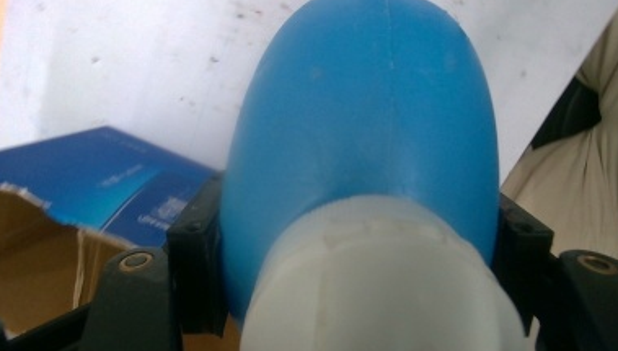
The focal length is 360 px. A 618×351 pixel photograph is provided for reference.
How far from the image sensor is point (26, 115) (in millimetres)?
359

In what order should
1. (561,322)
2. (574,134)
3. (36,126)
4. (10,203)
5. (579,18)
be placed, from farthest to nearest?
(574,134) > (36,126) > (579,18) > (10,203) > (561,322)

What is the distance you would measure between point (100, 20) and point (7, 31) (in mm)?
95

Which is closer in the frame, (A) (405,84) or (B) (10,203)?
(A) (405,84)

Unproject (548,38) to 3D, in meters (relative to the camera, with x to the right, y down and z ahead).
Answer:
(0.209, -0.120, 0.306)

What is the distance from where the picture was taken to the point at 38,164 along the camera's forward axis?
246 millimetres

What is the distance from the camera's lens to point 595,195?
1.578ft

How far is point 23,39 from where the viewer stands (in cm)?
33.5

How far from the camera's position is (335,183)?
6.6 cm

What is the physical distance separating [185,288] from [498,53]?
0.334 metres

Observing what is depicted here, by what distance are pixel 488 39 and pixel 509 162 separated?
0.387 feet

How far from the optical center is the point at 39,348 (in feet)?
0.200

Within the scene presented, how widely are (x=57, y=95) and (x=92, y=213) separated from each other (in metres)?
0.202

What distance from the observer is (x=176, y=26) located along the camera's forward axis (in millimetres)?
322

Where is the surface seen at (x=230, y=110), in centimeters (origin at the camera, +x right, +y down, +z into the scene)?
(-7.6, -6.4, 34.3)

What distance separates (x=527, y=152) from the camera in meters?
0.523

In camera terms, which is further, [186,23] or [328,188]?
[186,23]

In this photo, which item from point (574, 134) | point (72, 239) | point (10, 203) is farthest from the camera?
point (574, 134)

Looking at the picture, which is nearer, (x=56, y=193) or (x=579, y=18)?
(x=56, y=193)

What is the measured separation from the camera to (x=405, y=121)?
6.9 cm

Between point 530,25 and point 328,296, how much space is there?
35.0cm

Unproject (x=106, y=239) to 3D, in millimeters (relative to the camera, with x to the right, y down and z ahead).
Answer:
(-121, 38, 210)

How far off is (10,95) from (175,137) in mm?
173
